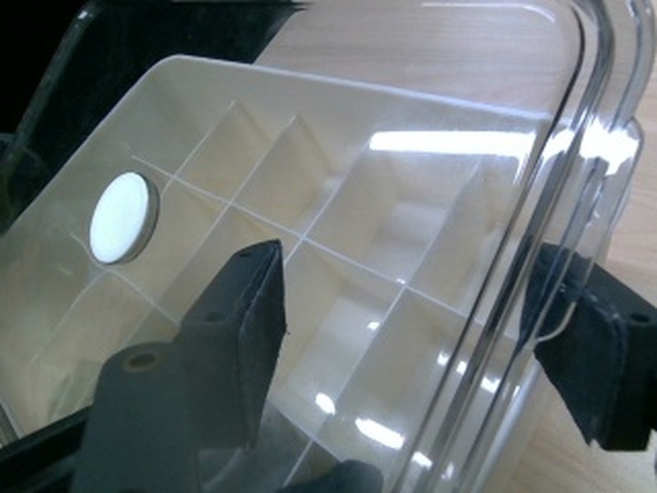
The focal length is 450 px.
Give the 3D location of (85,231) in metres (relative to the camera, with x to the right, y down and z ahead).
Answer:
(-0.156, -0.010, 0.299)

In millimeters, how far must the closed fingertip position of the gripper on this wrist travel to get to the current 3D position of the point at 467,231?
92

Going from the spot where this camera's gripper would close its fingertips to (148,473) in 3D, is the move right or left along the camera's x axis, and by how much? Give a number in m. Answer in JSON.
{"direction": "left", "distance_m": 0.038}

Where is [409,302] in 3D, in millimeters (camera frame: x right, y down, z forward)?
(31, 22, 170)

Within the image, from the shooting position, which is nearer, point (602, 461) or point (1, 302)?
point (602, 461)

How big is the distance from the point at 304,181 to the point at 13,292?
184mm

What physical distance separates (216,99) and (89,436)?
26.5 centimetres

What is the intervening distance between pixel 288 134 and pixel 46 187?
0.15 meters

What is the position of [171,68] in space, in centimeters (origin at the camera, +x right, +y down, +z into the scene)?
(-10.1, -11.5, 29.6)

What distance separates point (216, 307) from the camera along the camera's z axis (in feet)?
0.26

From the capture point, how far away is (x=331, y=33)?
367 mm

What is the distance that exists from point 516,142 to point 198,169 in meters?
0.19

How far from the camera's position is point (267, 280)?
8.9 centimetres

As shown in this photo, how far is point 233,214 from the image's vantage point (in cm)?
23.8

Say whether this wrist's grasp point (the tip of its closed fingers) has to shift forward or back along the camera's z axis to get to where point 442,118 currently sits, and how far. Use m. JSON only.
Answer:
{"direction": "forward", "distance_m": 0.065}

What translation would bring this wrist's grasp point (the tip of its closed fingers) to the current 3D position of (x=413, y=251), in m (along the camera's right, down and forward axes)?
(0.026, -0.003, 0.115)

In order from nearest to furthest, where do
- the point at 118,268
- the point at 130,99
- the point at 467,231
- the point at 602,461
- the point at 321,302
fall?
the point at 602,461, the point at 467,231, the point at 321,302, the point at 118,268, the point at 130,99

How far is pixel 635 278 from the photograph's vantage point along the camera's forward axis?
17.6 cm

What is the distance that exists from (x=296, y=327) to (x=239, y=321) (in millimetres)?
151

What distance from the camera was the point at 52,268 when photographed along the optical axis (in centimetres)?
29.1

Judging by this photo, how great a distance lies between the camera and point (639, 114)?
0.21 meters

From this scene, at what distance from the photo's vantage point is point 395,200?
240 mm

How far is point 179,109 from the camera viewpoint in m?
0.31

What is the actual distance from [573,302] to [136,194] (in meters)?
0.27

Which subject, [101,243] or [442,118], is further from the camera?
[101,243]

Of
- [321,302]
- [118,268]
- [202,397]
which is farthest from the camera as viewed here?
[118,268]

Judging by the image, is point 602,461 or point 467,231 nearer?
point 602,461
